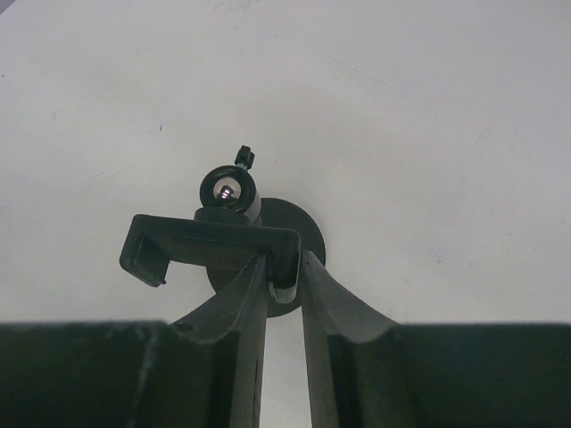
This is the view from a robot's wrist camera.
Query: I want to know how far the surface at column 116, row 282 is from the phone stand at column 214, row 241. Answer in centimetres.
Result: ~24.6 centimetres
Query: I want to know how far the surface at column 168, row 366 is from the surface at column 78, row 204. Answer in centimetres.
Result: ~38.2 centimetres
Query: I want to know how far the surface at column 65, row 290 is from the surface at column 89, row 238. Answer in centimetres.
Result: ~5.4 centimetres
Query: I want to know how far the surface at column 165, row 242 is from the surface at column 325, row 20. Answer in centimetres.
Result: ~37.4 centimetres
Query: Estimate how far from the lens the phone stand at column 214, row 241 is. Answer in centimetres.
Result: ~13.8 centimetres
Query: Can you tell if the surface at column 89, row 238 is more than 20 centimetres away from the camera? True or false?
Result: true
